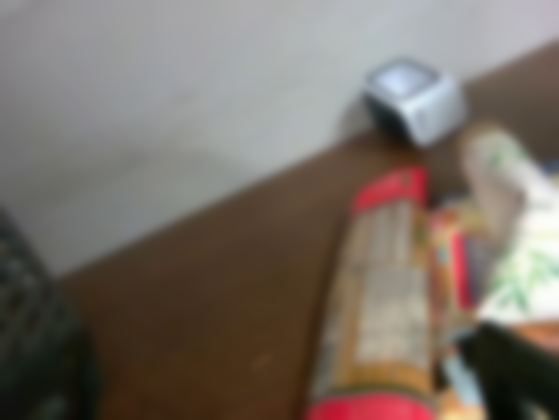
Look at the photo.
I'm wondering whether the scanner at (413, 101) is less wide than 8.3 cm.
no
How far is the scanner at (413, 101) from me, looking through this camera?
about 47.5 cm
